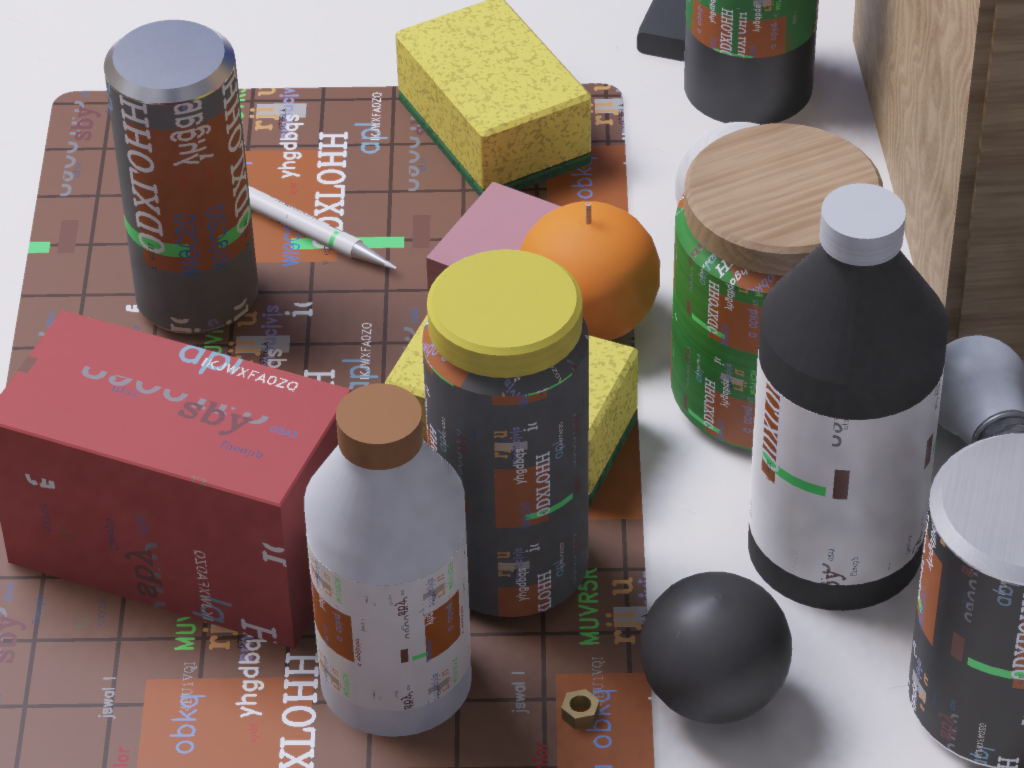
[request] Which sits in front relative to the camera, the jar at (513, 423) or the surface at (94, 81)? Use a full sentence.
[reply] Between the jar at (513, 423) and the surface at (94, 81), the one more in the foreground is the jar at (513, 423).
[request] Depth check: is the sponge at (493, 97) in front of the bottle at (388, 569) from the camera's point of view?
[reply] No
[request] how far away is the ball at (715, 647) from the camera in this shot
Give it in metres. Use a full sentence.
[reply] The z-distance from the camera to the ball at (715, 647) is 1.11 meters.
